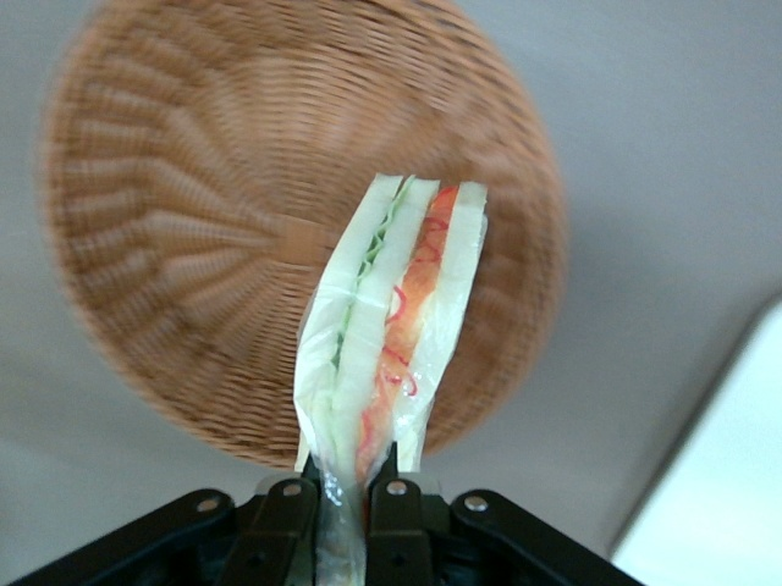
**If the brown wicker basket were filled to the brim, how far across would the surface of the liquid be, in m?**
Roughly 0.280 m

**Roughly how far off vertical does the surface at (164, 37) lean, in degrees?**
Roughly 31 degrees

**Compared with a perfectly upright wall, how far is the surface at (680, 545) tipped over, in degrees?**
Roughly 89 degrees

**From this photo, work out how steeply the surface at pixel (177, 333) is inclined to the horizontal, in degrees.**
Roughly 57 degrees

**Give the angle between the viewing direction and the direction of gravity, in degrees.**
Roughly 22 degrees

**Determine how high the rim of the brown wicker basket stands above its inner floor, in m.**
Roughly 0.049 m

